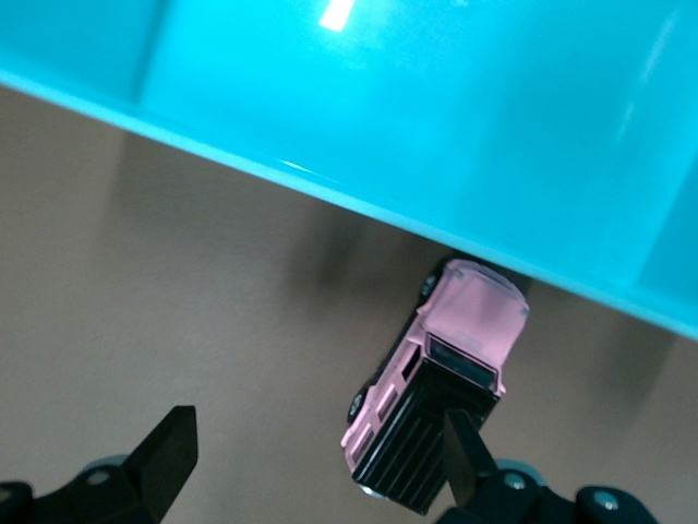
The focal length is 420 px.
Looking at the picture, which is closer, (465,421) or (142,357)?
(465,421)

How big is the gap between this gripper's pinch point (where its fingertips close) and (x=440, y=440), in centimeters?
7.1

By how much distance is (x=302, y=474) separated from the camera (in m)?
0.254

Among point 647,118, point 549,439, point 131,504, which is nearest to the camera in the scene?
point 131,504

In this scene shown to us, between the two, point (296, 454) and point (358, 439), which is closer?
point (358, 439)

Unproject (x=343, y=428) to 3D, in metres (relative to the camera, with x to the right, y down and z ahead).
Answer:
(-0.005, 0.098, 0.251)

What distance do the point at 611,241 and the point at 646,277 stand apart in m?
0.027

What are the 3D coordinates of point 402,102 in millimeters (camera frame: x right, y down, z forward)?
(28, -87, 228)

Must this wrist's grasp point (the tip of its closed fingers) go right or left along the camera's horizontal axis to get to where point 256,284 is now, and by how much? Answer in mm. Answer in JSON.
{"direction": "left", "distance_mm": 43}

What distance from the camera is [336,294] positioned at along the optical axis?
24.1 cm

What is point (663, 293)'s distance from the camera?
218mm

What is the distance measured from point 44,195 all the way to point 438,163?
0.221 m

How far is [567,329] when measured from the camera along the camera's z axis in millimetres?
243

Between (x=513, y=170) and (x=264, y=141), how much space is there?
138mm

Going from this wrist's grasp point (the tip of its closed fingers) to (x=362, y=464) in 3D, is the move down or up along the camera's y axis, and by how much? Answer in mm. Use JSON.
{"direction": "down", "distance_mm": 38}

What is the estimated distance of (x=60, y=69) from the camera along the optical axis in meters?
0.178

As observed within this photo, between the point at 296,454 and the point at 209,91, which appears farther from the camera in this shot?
the point at 296,454

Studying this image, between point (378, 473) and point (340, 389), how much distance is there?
5.6cm

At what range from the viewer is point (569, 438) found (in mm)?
251

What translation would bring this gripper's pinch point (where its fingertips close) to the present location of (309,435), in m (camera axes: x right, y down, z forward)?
(-0.015, 0.042, 0.087)

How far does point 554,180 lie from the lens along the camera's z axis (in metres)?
0.233

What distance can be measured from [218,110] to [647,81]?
23.3 cm

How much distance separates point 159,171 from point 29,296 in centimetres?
10.6

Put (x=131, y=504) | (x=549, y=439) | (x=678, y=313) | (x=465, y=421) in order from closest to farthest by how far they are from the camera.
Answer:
1. (x=131, y=504)
2. (x=465, y=421)
3. (x=678, y=313)
4. (x=549, y=439)

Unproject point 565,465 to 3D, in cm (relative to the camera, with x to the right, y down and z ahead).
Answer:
(12.9, 12.2, 25.3)

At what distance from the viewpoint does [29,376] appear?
24.7 centimetres

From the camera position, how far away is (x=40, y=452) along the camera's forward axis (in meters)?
0.253
